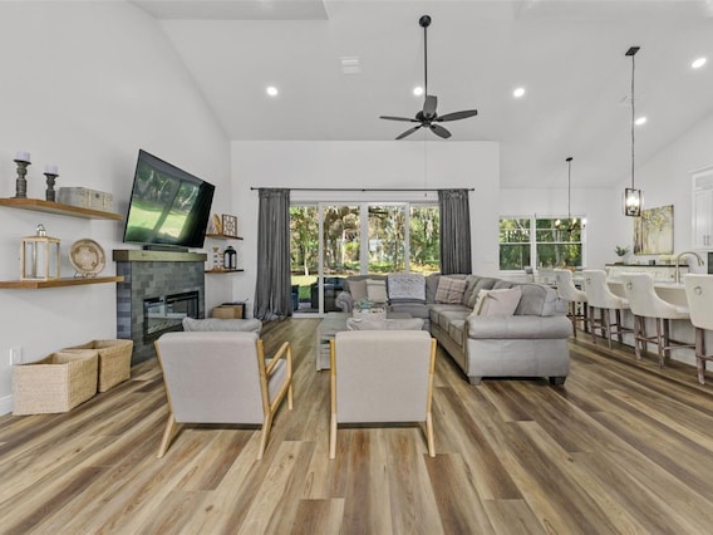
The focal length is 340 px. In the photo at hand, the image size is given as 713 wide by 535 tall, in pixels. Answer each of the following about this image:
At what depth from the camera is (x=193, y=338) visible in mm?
1872

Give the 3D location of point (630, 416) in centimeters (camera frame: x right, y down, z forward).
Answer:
(201, 109, 236)

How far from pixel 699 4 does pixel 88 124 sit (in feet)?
22.5

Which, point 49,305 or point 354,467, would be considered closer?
point 354,467

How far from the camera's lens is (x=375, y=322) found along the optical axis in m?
2.62

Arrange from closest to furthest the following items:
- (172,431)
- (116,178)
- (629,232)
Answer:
1. (172,431)
2. (116,178)
3. (629,232)

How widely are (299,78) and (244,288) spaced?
149 inches

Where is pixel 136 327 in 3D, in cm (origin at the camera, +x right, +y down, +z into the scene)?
(-239, 65, 383)

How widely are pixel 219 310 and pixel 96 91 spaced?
3.30m

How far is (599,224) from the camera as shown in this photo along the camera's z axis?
25.8ft

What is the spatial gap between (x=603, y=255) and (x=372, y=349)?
332 inches

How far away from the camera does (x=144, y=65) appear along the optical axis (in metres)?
4.21

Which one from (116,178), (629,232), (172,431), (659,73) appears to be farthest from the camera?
(629,232)

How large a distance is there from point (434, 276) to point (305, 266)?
8.42 feet

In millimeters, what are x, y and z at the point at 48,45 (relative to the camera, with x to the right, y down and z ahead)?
(-2605, -1884, 3019)

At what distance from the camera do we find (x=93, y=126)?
11.4 ft

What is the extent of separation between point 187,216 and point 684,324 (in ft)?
20.2

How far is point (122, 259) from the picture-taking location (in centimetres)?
372

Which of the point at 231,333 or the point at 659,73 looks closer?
the point at 231,333

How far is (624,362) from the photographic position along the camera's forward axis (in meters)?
3.58

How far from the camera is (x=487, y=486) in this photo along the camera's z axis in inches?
66.0

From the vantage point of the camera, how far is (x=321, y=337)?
346 cm
